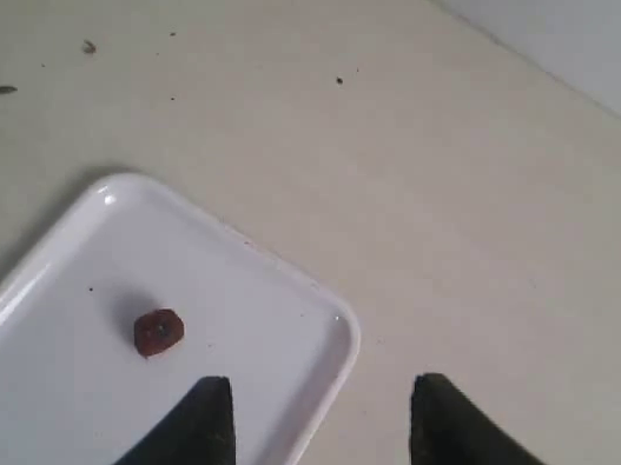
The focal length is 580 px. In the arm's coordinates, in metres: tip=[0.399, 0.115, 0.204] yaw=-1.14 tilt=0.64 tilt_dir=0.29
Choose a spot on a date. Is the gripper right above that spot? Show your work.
Date: at (158, 331)
Spot straight below the gripper: (269, 420)
Error right in the image ≈ -0.064 m
Error up in the image ≈ 0.047 m
Image right, in the arm's axes = (cos(yaw), sin(yaw)) = (cos(-1.14), sin(-1.14)) = (0.418, -0.909)
Image up, in the arm's axes = (-sin(yaw), cos(yaw)) = (0.909, 0.418)
Move = error right × image right + error up × image up = -0.064 × (0.418, -0.909) + 0.047 × (0.909, 0.418) = (0.016, 0.078) m
Target = tip + move = (0.399, 0.115) + (0.016, 0.078) = (0.415, 0.193) m
Distance to move = √(0.016² + 0.078²) = 0.080 m
Lined up (within 0.02 m)? 0.080 ≥ 0.02, so no
